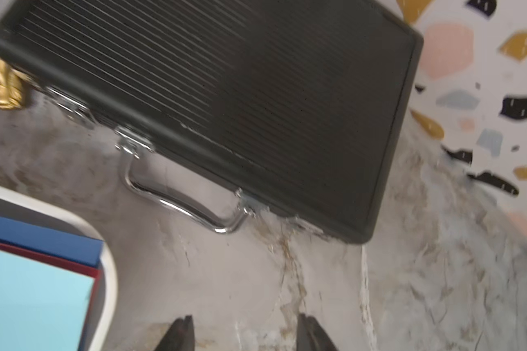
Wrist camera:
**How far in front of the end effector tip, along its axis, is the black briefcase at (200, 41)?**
about 15.9 centimeters

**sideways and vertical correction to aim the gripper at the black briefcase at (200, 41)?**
left 3.5 centimeters, up 7.9 centimeters

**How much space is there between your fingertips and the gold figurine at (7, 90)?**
about 24.0 centimeters

